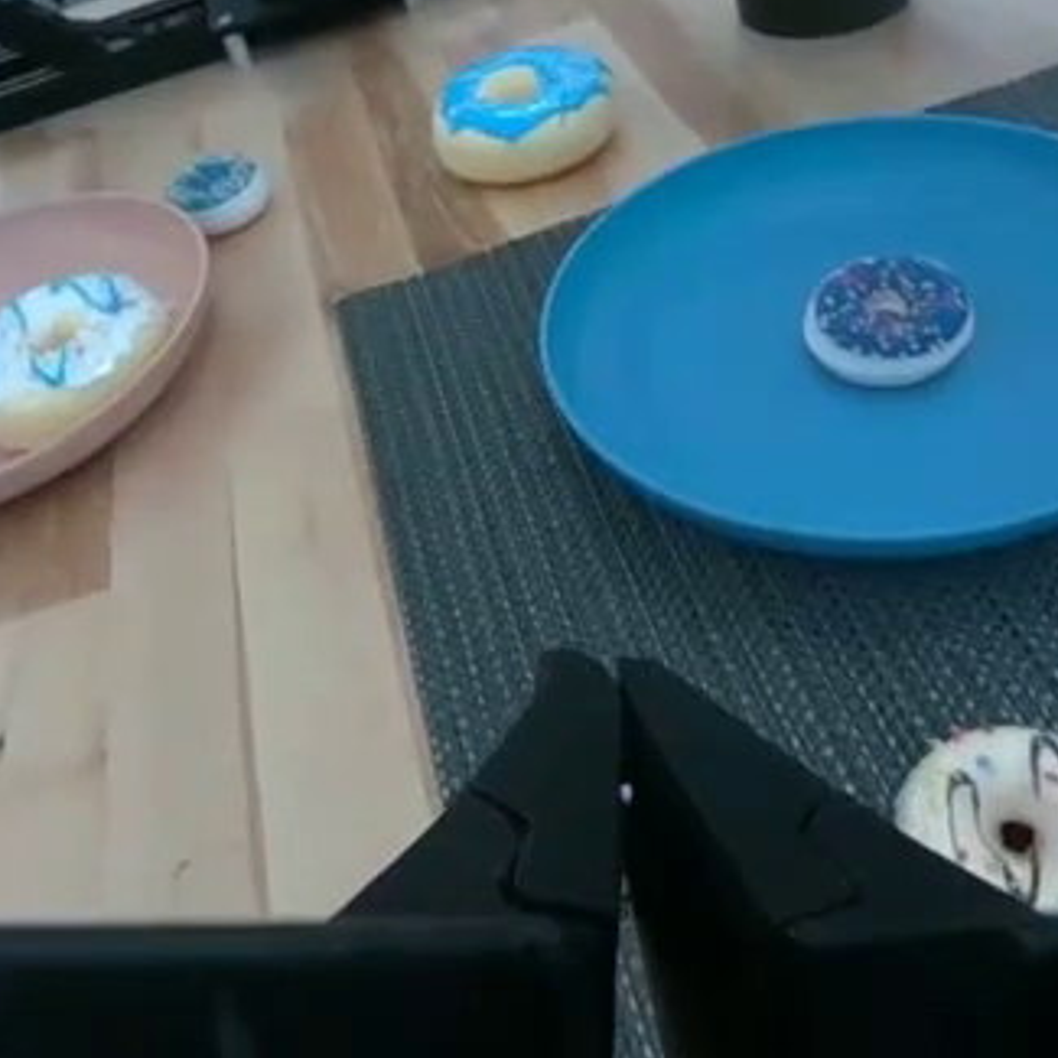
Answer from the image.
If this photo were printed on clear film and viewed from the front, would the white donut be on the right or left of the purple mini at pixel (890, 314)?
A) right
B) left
B
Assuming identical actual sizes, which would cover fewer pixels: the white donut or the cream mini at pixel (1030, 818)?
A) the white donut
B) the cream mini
A
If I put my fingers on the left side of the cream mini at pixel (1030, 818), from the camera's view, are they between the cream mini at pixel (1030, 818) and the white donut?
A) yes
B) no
A
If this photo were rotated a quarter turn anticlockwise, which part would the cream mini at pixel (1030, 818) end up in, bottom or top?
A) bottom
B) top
B
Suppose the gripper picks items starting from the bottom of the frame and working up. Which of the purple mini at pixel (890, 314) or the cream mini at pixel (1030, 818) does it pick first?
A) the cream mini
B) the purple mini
A
